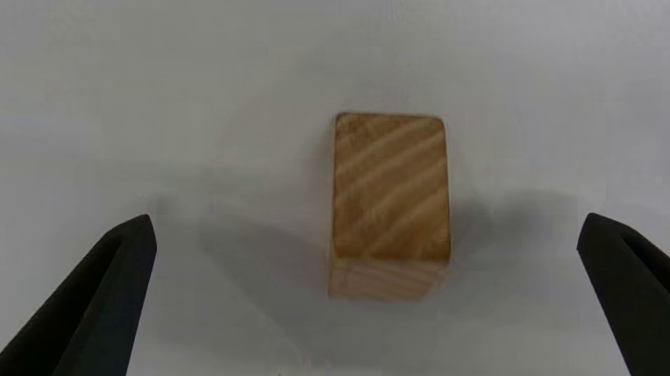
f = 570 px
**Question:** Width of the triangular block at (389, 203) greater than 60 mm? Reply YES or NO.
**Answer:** NO.

